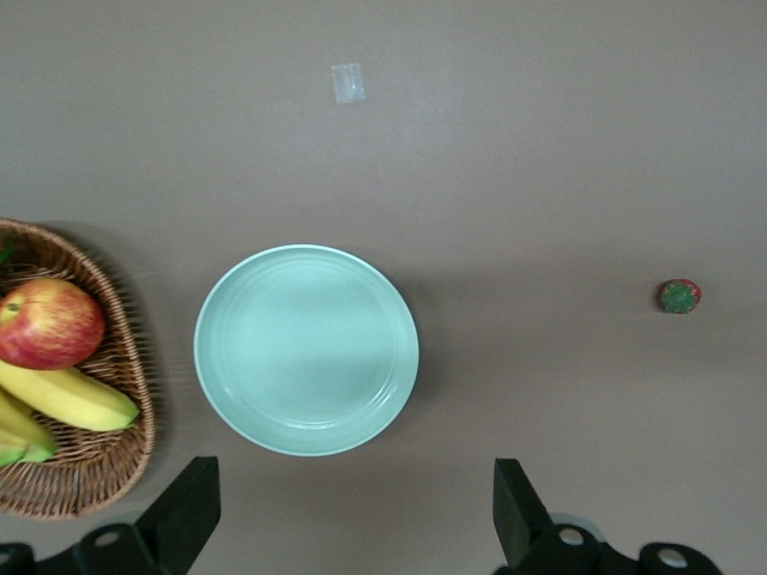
Prompt: Does the hand's line of travel pass the pale mint-green plate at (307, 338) at a distance of 4.7 cm or less? Yes or no?
Response: no

Prompt: Compute the lateral displacement of the brown wicker basket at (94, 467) from the center of the fingertips. Measure in centimeters. No need to be exact.
Response: left 27 cm

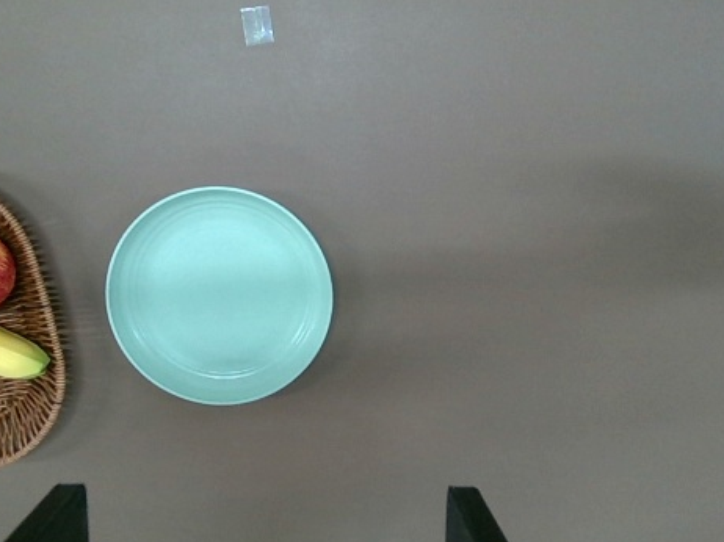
Prompt: Does the hand's line of travel pass the pale mint-green plate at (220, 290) at a distance of 3 cm or less? Yes or no?
Response: no

Prompt: Compute the lateral displacement of the small pale scrap from the center of the fingertips. Measure in centimeters. No need to be exact.
Response: left 3 cm

